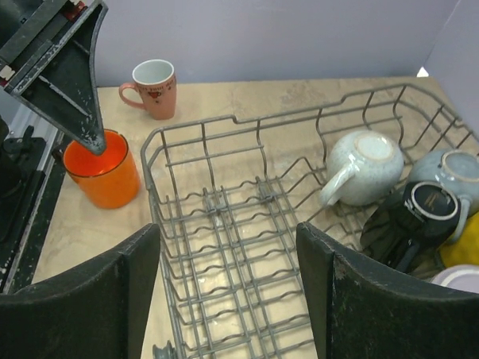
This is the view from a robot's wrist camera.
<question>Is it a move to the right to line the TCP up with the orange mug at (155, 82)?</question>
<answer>no</answer>
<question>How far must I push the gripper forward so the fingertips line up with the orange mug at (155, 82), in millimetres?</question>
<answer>It's 369 millimetres.</answer>
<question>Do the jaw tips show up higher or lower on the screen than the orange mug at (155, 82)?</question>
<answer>In the picture, the jaw tips appear lower than the orange mug at (155, 82).</answer>
